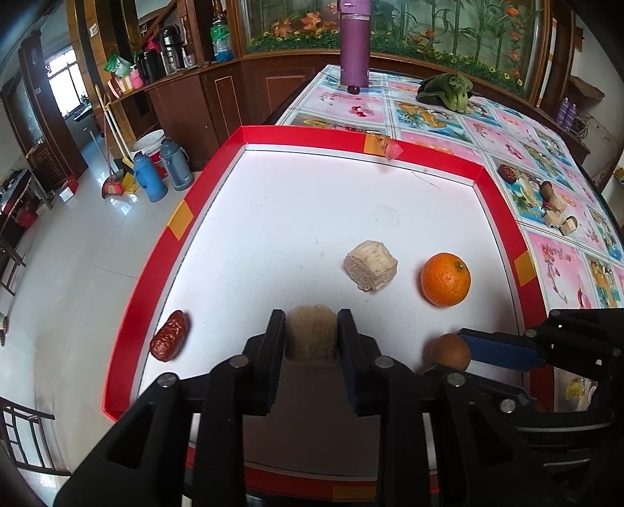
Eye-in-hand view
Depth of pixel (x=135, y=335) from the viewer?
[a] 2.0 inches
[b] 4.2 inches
[b]
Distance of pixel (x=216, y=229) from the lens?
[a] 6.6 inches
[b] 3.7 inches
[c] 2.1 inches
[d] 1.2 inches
[a]
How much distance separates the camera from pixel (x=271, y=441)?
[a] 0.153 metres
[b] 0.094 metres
[b]
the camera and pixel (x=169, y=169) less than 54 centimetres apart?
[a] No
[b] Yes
[a]
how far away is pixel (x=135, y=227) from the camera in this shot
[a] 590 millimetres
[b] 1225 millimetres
[b]
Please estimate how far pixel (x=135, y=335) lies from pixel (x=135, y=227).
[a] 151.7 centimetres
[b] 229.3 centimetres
[a]
